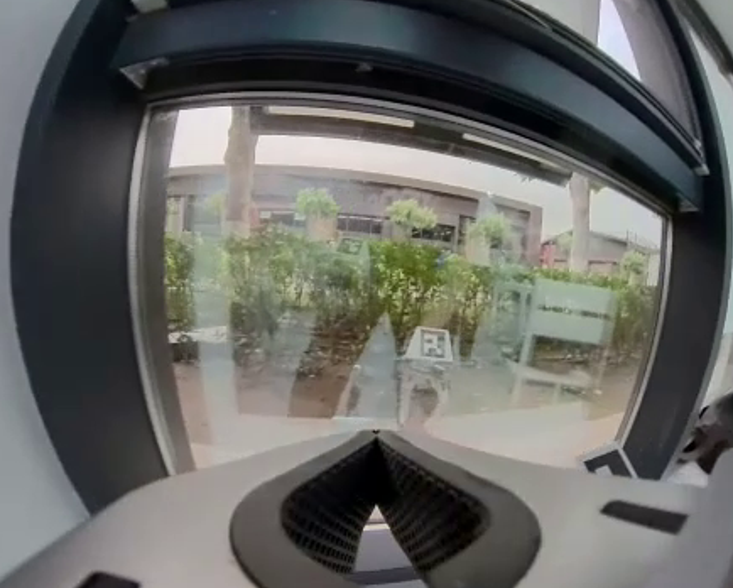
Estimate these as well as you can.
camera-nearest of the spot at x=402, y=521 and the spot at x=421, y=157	The spot at x=402, y=521
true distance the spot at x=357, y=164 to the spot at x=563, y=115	232 mm
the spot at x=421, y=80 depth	197 mm
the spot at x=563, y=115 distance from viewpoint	192 mm
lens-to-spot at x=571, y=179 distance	295 mm
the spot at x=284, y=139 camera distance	268 mm
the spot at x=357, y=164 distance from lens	287 mm
